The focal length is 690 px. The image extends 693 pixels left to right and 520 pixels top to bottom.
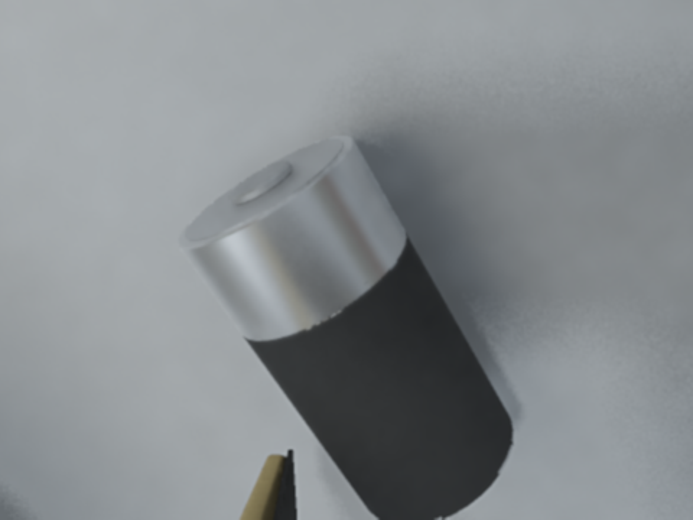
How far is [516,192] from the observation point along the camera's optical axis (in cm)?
10.1

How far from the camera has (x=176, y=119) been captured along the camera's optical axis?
0.329ft

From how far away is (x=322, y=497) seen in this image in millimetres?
129

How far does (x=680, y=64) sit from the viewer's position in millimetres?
91

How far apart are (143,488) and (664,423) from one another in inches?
3.73

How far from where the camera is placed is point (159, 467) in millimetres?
129

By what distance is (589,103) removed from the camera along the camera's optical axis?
0.094 meters

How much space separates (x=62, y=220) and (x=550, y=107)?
7.5 cm

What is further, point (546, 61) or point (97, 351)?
point (97, 351)

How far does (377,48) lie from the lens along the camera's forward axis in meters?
0.094

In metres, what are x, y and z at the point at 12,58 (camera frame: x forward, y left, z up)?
(0.099, 0.046, 0.028)

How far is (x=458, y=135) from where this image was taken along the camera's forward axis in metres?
0.098

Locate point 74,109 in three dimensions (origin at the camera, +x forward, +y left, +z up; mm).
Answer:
(101, 39, 21)

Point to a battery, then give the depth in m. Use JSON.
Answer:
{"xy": [354, 331], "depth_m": 0.084}

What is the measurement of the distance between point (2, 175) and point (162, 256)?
0.026 m

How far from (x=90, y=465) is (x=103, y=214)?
51 millimetres
